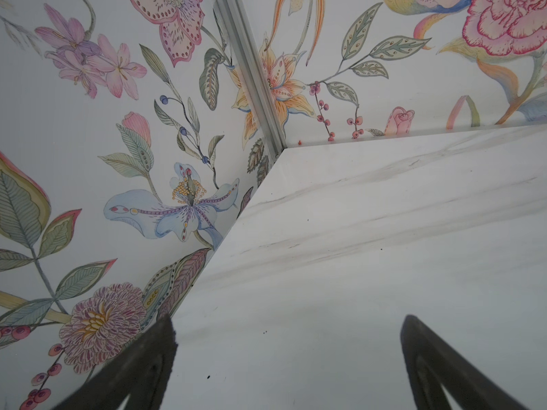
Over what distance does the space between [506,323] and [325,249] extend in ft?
0.549

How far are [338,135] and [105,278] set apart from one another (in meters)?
0.461

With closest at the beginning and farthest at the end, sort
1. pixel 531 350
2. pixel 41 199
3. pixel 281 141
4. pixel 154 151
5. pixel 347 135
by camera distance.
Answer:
pixel 531 350 → pixel 41 199 → pixel 154 151 → pixel 347 135 → pixel 281 141

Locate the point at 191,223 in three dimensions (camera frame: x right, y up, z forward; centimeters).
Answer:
(-13.3, -2.8, 38.9)

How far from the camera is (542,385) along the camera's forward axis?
5.52 inches

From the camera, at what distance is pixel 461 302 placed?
0.189 m

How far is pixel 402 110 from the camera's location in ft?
1.352

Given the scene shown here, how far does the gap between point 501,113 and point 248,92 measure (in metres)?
0.461

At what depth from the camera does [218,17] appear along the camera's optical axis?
0.421m

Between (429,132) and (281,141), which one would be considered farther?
(281,141)

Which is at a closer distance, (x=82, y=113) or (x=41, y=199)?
(x=41, y=199)

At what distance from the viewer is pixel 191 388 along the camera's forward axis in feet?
0.726

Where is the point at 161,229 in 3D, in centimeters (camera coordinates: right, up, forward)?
(-16.1, -3.3, 34.7)

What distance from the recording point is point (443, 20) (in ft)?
1.041

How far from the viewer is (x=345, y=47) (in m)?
0.394

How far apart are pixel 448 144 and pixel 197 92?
1.356 feet

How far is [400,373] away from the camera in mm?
172
